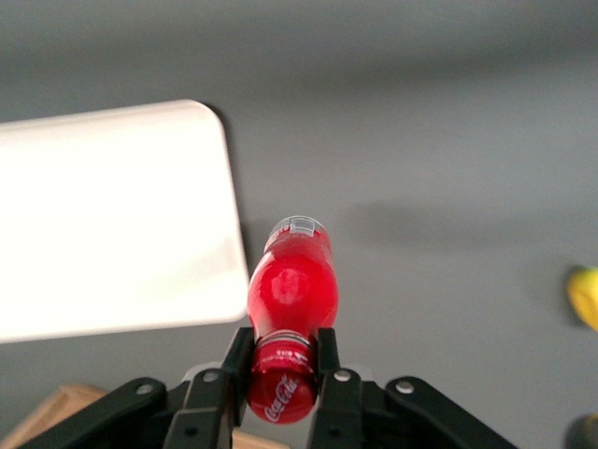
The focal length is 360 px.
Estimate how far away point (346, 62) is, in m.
0.387
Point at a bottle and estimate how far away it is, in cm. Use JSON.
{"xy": [293, 290], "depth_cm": 17.9}
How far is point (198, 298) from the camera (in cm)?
45.5
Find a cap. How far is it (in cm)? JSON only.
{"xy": [283, 388], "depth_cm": 13.0}
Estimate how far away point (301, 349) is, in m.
0.137
